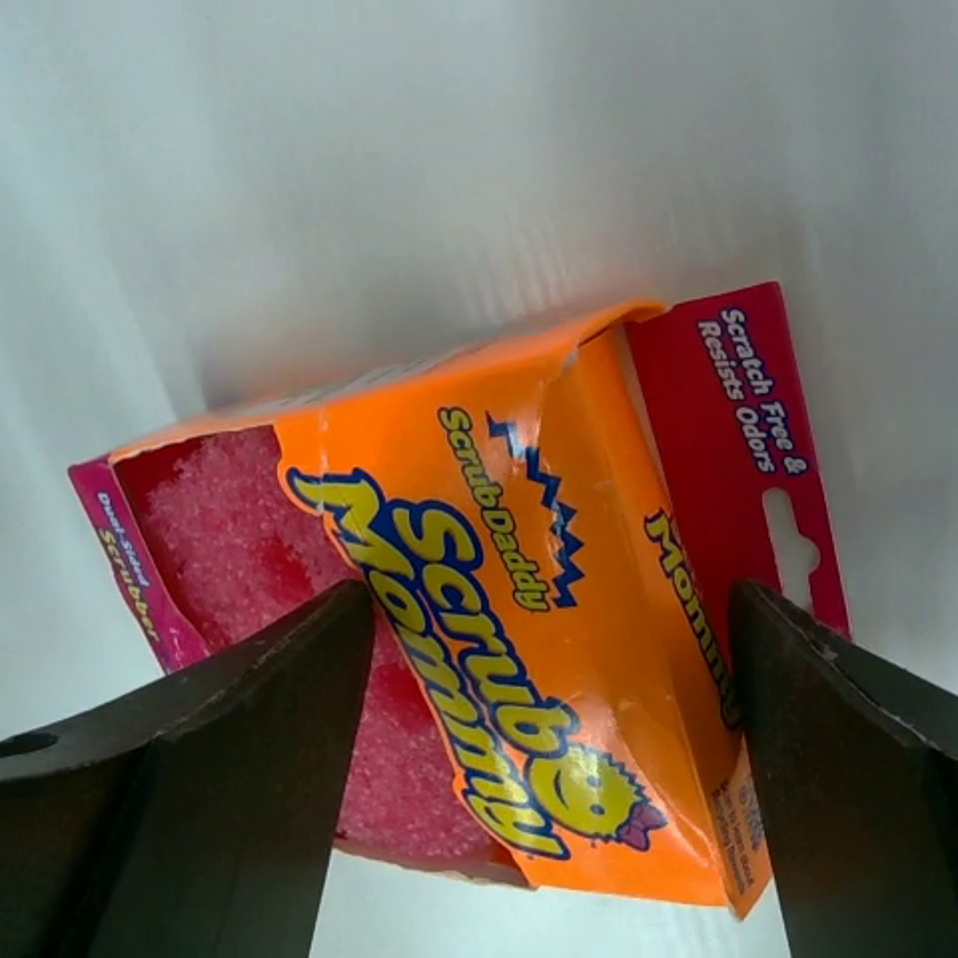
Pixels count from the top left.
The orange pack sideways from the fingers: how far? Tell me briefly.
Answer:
Should be 0.9 cm left.
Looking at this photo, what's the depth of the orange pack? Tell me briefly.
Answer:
Depth: 11.9 cm.
